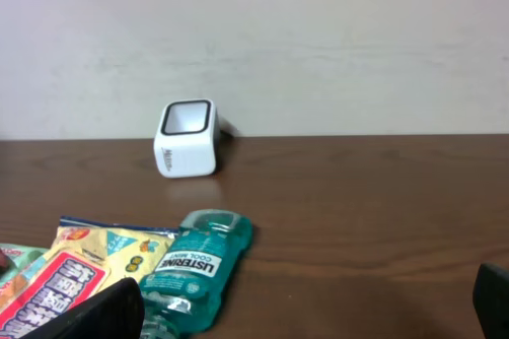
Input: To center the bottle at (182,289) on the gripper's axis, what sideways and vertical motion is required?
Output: left by 94 millimeters; down by 116 millimeters
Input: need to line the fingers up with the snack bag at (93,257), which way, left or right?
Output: left
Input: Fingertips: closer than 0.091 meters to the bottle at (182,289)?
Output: no
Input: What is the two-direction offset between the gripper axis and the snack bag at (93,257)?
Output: left by 190 millimeters; down by 117 millimeters
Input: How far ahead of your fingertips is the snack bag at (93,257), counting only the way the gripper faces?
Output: approximately 171 millimeters
